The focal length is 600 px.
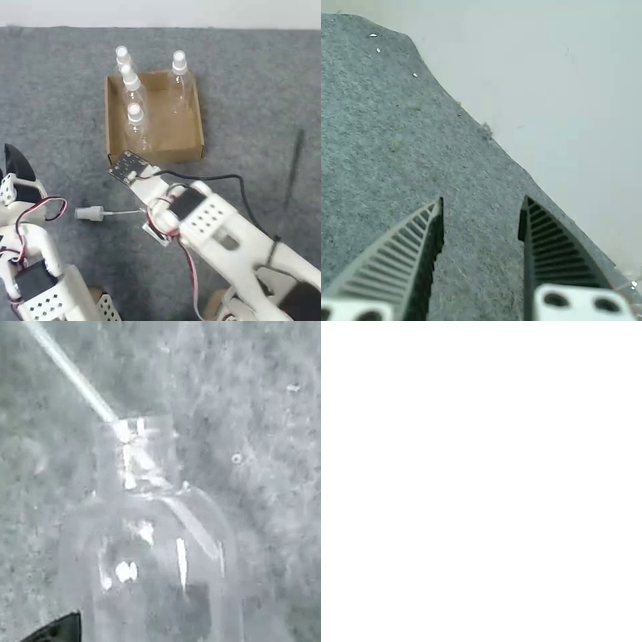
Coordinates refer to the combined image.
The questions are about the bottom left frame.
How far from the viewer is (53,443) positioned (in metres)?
0.157

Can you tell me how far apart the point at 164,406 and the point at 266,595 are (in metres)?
0.058

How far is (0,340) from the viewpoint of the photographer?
154 millimetres

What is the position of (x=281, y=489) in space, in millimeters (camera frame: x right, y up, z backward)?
(32, -2, -160)

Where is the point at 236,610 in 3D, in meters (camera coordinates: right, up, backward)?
(0.021, -0.035, -0.163)

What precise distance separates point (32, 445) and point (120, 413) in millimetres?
24

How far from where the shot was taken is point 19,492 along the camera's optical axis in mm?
158

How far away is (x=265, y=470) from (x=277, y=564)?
0.084ft

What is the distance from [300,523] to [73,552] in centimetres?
6.1

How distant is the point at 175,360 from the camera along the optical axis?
0.512 feet

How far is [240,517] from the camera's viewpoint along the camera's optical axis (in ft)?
0.526

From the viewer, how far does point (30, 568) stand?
0.526ft

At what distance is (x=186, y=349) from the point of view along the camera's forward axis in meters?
0.156

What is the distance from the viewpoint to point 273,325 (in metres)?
0.156

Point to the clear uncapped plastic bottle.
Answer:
(159,621)
